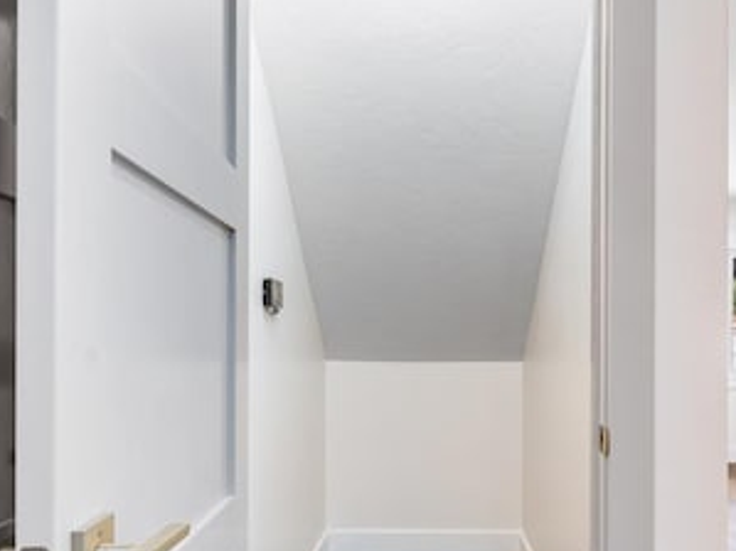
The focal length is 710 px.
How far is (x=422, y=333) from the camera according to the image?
3.39m

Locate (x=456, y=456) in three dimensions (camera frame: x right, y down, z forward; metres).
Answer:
(0.46, 0.93, 3.51)

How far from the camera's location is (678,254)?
1.38 metres

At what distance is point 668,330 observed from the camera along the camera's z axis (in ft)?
4.50

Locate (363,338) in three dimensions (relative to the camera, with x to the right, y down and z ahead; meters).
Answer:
(-0.01, 0.32, 3.46)

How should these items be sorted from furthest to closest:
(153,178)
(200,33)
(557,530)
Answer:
(557,530), (200,33), (153,178)

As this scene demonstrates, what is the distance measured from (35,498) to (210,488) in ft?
1.69

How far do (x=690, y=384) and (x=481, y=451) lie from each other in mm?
2259

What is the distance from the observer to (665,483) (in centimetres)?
134

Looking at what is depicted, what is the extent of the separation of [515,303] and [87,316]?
2.64 metres

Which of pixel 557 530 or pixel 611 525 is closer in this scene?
pixel 611 525

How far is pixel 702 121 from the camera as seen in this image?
1.41 m

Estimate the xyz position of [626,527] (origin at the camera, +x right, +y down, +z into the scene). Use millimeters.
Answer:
(511, 498, 1316)

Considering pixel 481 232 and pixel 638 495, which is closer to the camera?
pixel 638 495

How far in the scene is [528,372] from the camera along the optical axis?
133 inches

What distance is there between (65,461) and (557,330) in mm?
2203

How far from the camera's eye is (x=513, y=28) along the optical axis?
7.39 ft

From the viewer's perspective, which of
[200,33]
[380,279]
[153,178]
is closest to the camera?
[153,178]

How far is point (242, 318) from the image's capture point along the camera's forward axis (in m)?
1.36

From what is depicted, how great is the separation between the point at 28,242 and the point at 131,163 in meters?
0.21

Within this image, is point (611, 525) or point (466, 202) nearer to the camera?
point (611, 525)

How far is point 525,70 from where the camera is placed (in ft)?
7.72

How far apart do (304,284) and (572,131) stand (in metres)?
1.25
